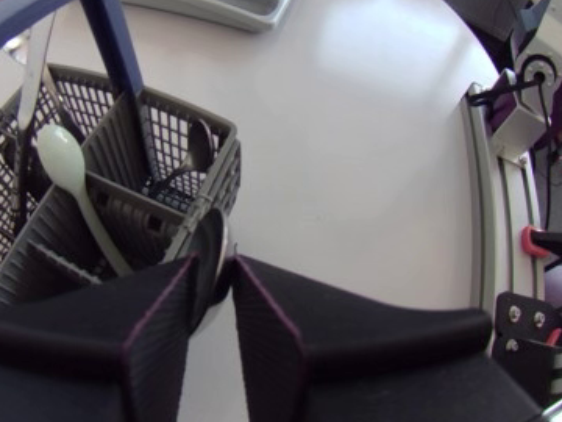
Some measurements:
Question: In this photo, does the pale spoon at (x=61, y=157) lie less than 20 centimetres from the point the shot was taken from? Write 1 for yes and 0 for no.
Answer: 1

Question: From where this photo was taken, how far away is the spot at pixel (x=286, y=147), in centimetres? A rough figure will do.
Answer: The camera is 34 centimetres from the spot at pixel (x=286, y=147).

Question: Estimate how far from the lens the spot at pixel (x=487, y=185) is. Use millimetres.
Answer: Looks like 329 millimetres.

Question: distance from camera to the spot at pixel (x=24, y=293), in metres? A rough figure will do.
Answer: Close to 0.15 metres.

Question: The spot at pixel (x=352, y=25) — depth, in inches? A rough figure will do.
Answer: The camera is 18 inches from the spot at pixel (x=352, y=25).

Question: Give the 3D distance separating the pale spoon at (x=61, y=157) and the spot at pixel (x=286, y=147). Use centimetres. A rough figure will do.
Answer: That's roughly 22 centimetres.

